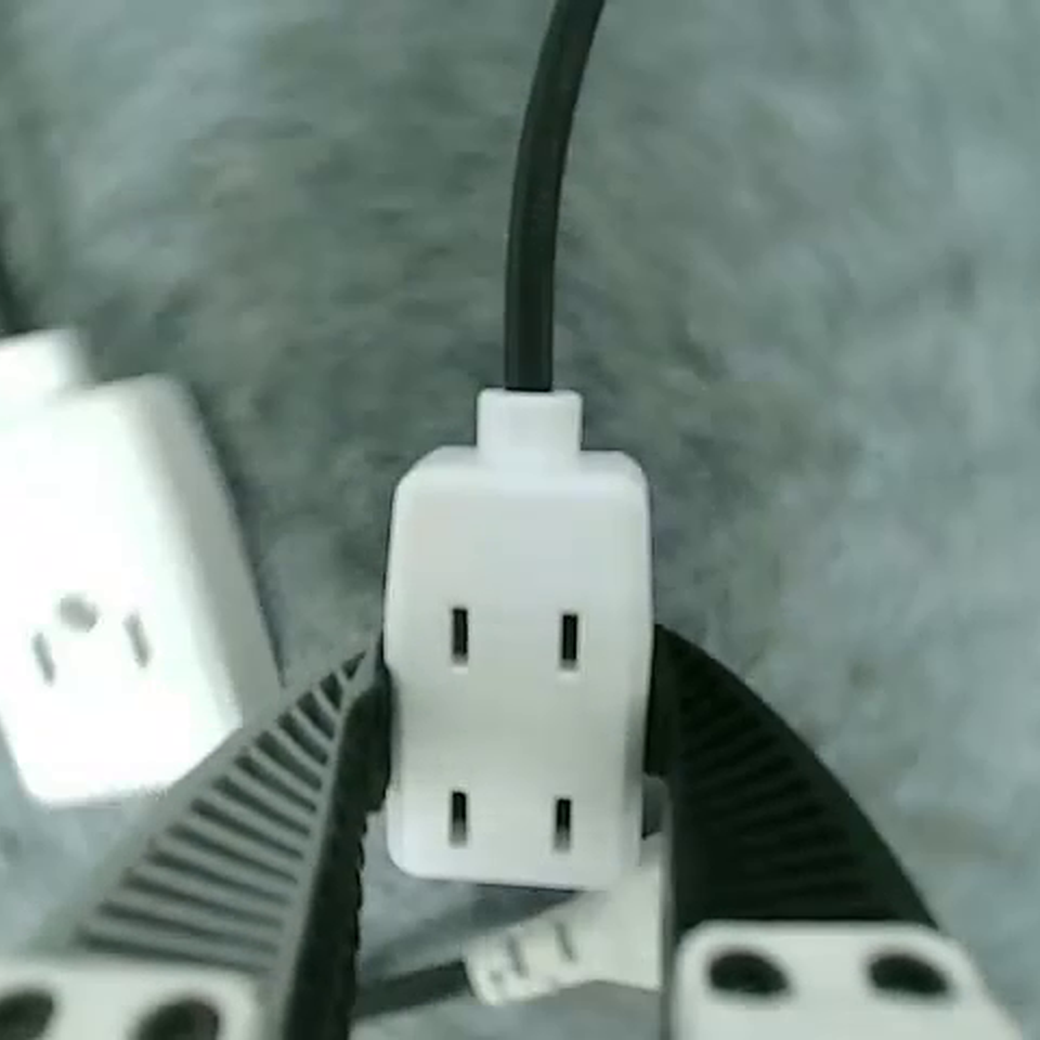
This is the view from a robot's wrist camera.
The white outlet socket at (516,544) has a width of 1.2 inches.
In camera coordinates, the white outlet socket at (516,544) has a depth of 4.3 inches.
